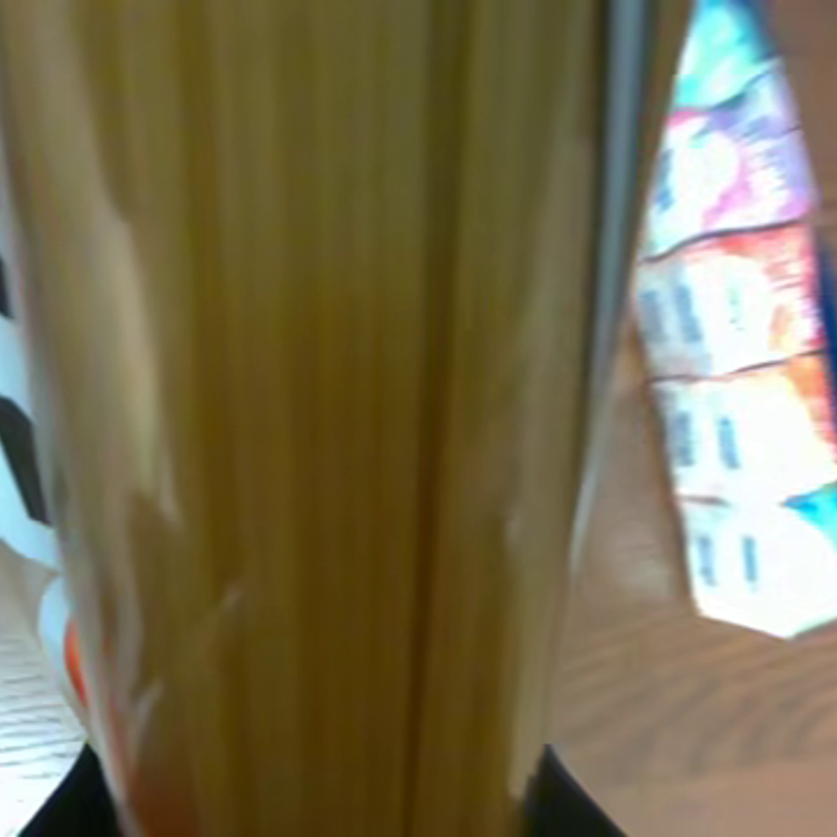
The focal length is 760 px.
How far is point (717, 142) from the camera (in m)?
0.298
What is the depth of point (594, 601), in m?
0.340
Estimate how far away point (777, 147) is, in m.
0.301
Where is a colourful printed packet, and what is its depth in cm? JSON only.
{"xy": [787, 498], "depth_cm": 29.5}
